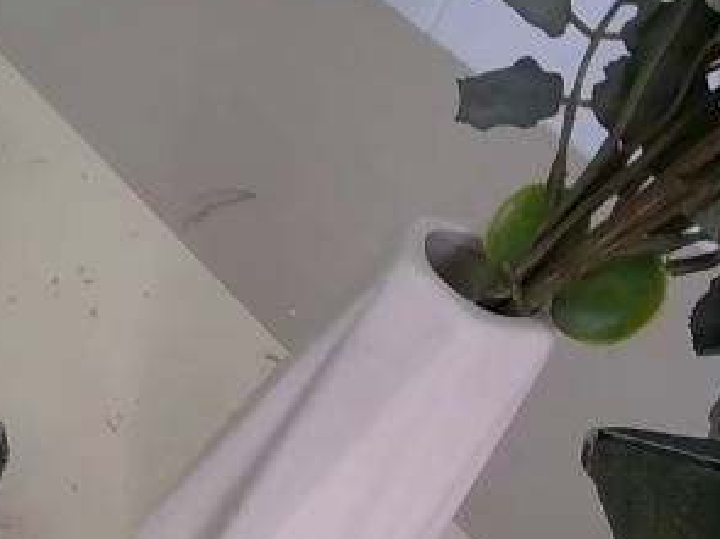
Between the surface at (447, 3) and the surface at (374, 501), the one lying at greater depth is the surface at (447, 3).
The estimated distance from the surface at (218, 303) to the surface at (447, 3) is forty-two centimetres.
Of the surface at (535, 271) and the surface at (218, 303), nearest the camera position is the surface at (535, 271).
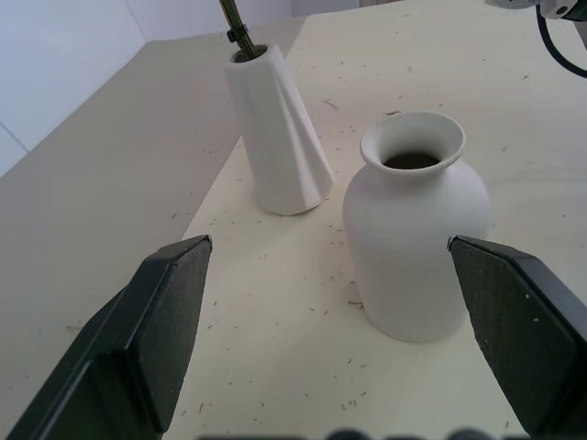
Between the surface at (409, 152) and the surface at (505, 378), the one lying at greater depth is the surface at (409, 152).
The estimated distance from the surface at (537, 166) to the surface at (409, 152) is nineteen centimetres.
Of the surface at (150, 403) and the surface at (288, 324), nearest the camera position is the surface at (150, 403).
